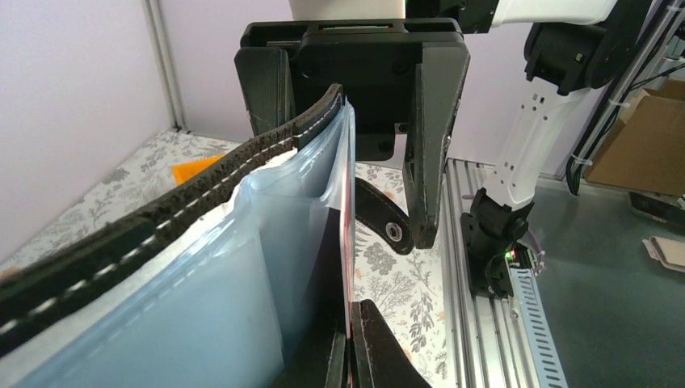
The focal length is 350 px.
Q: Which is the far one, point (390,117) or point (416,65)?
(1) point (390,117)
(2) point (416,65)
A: (1) point (390,117)
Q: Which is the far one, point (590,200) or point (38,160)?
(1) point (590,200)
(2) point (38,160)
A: (1) point (590,200)
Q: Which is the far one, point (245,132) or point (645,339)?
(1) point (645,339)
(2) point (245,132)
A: (2) point (245,132)
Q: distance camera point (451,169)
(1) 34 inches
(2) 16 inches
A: (1) 34 inches
